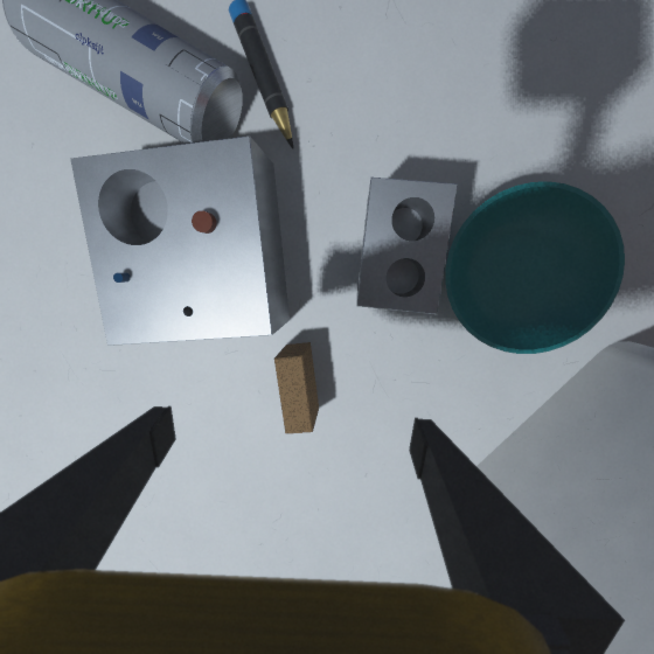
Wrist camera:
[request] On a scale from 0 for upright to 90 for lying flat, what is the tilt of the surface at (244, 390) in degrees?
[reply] 90°
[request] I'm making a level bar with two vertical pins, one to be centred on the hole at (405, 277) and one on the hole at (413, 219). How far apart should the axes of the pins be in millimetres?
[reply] 31 millimetres
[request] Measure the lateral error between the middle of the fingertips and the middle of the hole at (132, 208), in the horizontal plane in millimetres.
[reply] 147 millimetres
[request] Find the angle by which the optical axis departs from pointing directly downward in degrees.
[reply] 12°
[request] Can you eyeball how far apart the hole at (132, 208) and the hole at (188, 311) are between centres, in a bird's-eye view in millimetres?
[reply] 69 millimetres
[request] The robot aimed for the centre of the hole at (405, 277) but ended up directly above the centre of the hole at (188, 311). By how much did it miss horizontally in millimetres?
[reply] 133 millimetres
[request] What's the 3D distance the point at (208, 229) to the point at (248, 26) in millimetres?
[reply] 141 millimetres
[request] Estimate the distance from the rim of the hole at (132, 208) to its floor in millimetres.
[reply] 30 millimetres
